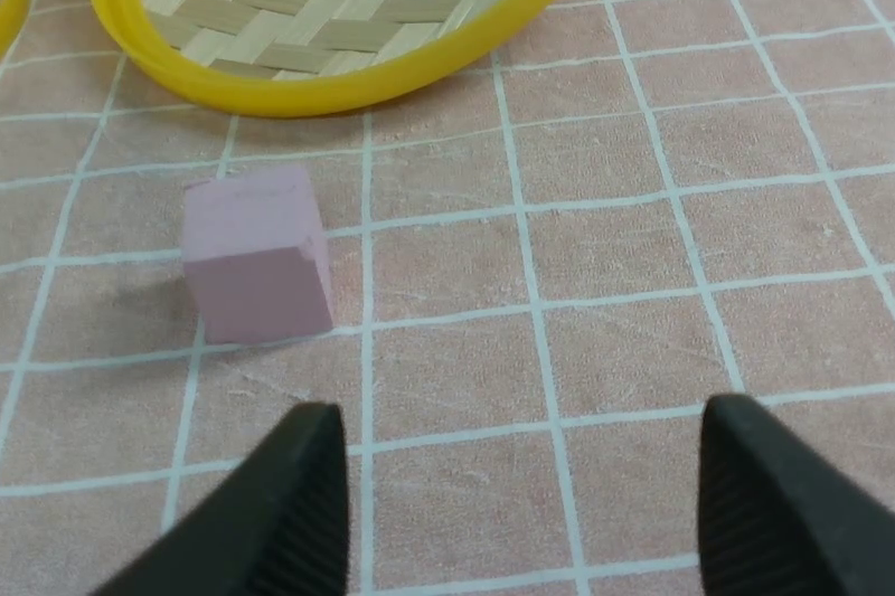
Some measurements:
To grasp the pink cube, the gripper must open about 4 centimeters.
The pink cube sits 27 centimeters from the camera.
